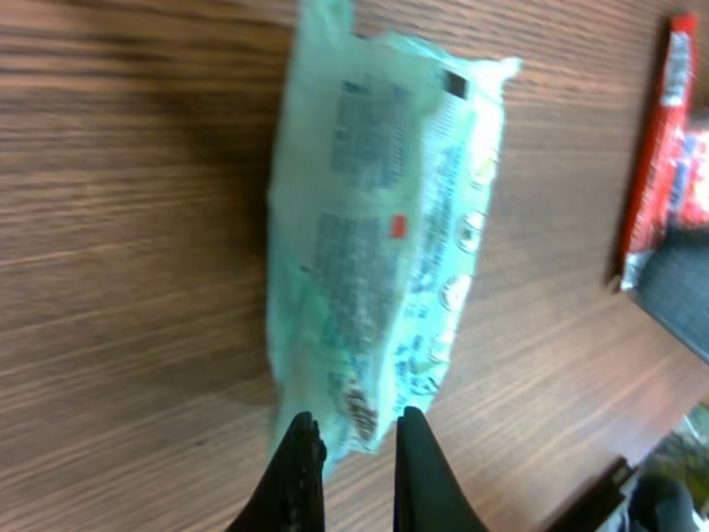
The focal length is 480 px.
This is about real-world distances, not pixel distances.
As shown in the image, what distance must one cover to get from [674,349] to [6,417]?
51.9 centimetres

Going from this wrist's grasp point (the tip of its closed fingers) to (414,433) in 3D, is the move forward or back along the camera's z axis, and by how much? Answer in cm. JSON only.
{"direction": "back", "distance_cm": 1.8}

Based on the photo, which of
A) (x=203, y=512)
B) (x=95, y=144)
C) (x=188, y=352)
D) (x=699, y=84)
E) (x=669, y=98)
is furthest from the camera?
(x=699, y=84)

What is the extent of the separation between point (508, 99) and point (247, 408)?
0.447ft

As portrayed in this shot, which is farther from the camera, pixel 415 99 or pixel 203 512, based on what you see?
pixel 203 512

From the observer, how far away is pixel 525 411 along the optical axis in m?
0.28

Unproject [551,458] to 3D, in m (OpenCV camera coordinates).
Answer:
(0.142, 0.139, 0.338)

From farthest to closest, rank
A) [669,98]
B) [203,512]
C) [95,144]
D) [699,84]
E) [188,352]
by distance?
1. [699,84]
2. [669,98]
3. [203,512]
4. [188,352]
5. [95,144]

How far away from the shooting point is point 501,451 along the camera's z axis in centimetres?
27.6

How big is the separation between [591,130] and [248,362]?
0.583 ft

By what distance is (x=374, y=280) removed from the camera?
10.4 cm

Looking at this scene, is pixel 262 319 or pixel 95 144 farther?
pixel 262 319

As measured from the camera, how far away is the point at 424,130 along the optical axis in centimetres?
10.0

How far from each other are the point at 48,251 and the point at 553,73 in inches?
6.84

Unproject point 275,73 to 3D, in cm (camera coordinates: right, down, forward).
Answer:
(-1.9, -4.6, 11.4)

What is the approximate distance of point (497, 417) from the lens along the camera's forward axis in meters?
0.26

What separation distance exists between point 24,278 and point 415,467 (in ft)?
0.28

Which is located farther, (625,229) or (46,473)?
(625,229)

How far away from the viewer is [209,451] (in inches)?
5.59

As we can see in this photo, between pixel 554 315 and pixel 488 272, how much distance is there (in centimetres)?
7.9

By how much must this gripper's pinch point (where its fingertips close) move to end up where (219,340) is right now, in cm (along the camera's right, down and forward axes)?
(-3.9, -1.4, 3.6)

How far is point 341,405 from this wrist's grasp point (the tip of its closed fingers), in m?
0.01

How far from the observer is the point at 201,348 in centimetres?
12.8

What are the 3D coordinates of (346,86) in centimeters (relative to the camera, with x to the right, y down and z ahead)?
(-0.2, -3.8, 10.1)

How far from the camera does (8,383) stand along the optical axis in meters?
0.10

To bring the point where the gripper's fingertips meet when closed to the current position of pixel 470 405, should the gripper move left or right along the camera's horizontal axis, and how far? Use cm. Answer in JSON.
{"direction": "right", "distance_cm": 5.4}

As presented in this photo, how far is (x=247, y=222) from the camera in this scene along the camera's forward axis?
4.86 inches
